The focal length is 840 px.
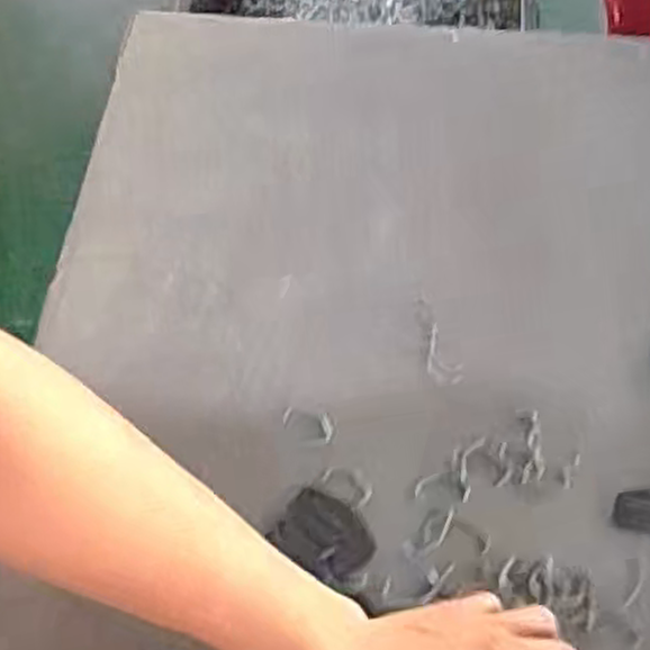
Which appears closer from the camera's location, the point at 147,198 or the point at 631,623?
the point at 631,623

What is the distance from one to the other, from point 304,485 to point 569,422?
0.575ft

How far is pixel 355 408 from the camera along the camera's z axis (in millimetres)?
544

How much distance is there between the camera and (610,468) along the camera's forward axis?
0.512 m

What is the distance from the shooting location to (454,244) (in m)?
0.589

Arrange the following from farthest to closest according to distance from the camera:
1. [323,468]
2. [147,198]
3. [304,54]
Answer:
1. [304,54]
2. [147,198]
3. [323,468]

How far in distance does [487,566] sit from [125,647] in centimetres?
21.9

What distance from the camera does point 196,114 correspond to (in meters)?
0.684

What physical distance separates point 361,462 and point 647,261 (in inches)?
9.44

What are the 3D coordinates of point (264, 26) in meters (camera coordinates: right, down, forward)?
(-0.049, -0.248, 0.726)

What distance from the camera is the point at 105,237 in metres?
0.616

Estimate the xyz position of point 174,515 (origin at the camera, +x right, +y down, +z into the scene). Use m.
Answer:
(-0.056, 0.072, 0.312)

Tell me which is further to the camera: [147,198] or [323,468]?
[147,198]

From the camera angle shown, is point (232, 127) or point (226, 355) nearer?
point (226, 355)

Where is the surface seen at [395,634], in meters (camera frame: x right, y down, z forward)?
(0.032, 0.141, 0.369)

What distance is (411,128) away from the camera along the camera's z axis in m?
0.647

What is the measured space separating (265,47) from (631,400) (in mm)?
414

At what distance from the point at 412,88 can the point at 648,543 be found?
1.265ft

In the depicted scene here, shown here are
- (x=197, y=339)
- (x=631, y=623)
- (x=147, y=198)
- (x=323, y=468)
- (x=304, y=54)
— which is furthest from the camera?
(x=304, y=54)

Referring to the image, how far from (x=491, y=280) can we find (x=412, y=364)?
0.267ft

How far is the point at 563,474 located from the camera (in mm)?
513

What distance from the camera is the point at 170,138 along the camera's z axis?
2.207ft

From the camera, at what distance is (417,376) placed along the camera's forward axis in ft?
1.818
